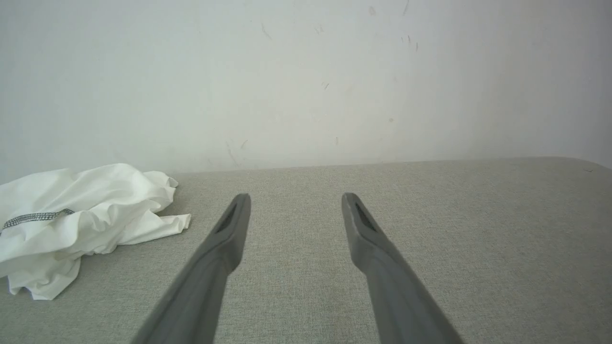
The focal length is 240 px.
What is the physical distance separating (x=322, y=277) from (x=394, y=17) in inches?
18.42

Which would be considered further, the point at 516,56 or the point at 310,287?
the point at 516,56

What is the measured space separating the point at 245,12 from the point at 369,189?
38.9 cm

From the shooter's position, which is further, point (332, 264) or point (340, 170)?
point (340, 170)

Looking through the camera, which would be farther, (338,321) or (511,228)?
(511,228)

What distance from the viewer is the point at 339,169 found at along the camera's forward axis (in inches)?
17.27

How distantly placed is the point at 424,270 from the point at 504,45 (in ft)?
1.68

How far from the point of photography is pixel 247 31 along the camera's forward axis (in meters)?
0.45

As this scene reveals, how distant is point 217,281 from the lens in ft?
0.23

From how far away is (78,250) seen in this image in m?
0.25

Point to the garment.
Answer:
(81, 225)

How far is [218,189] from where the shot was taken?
386 mm

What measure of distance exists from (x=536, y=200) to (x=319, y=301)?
35.2cm

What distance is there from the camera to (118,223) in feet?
0.85

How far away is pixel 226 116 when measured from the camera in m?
0.53

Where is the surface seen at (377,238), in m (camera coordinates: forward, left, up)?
(0.076, -0.024, -0.023)

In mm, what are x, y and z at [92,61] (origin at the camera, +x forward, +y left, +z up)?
(460, 430, 214)

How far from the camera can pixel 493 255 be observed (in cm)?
24.8
